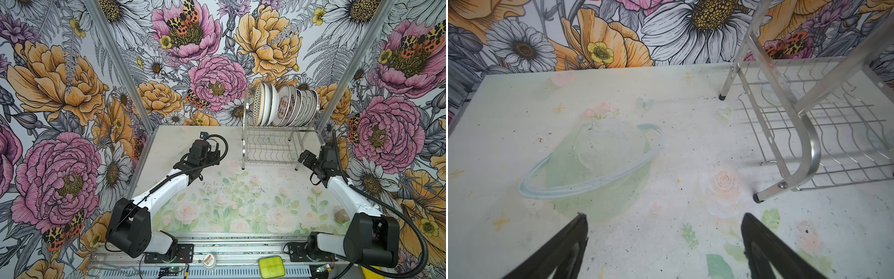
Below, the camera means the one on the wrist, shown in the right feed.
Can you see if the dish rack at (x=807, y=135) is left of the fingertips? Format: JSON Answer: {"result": false}
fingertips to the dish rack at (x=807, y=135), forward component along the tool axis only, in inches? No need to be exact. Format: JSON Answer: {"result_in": 4}
